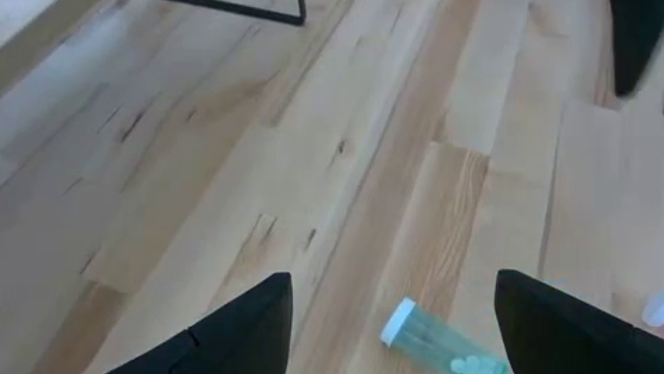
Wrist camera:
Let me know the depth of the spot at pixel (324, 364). 24.4 centimetres
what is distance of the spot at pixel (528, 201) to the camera 30.2 centimetres
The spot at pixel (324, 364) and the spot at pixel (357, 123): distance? 18.0 centimetres
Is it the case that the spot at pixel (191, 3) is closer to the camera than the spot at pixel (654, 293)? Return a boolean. false
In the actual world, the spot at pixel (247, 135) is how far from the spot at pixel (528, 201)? 20.7 centimetres
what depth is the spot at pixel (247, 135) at 34.5 centimetres
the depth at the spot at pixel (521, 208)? 29.9 centimetres
